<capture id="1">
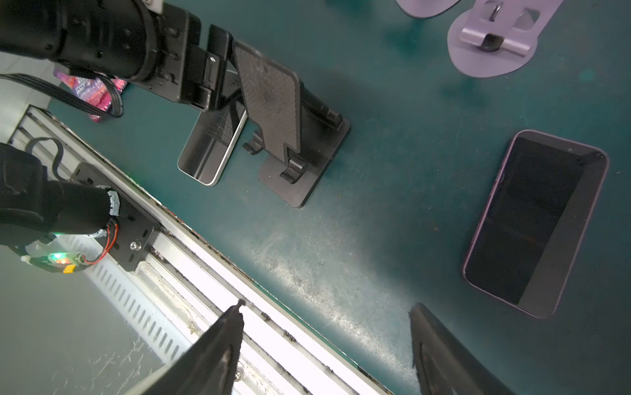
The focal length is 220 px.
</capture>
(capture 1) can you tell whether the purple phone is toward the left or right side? Right
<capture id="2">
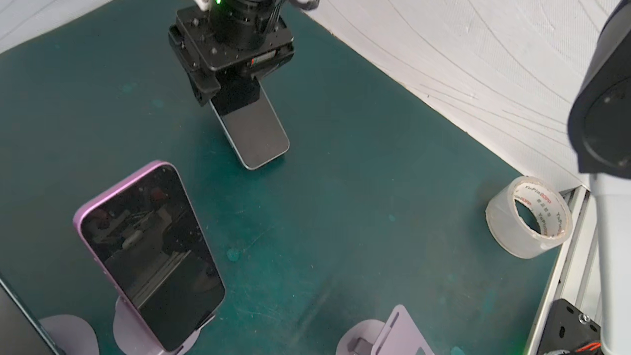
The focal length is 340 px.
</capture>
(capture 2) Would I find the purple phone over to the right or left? Left
